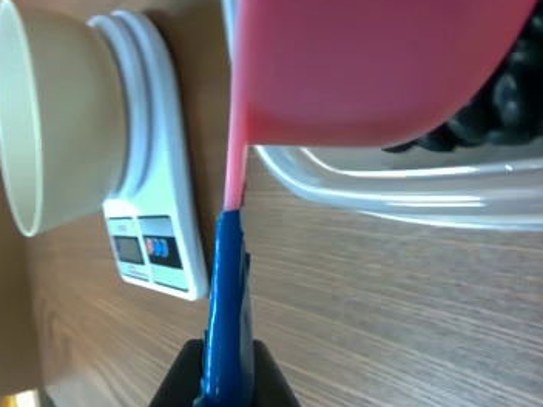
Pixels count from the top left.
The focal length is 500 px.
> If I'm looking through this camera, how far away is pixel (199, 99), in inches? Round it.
The camera is 13 in from pixel (199, 99).
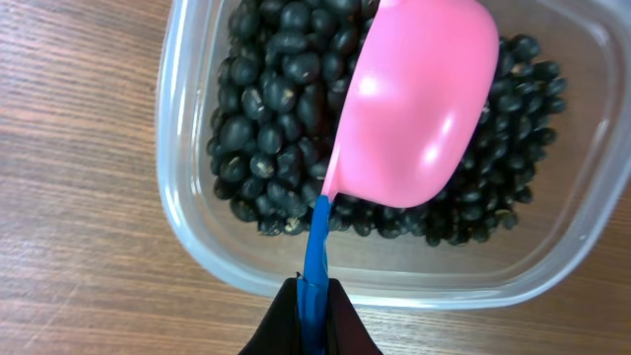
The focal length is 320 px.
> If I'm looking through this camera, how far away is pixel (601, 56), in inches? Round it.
The camera is 7 in from pixel (601, 56).
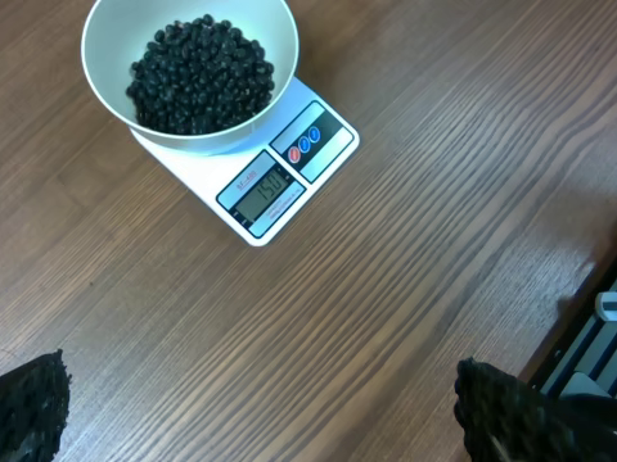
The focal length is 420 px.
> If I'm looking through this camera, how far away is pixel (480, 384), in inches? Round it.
The camera is 4 in from pixel (480, 384).
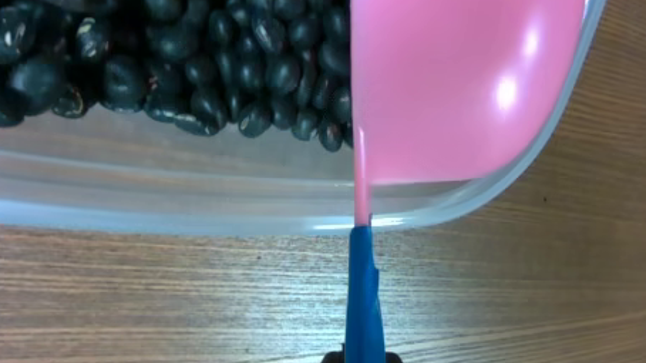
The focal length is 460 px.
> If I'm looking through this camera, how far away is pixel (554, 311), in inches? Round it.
The camera is 11 in from pixel (554, 311).
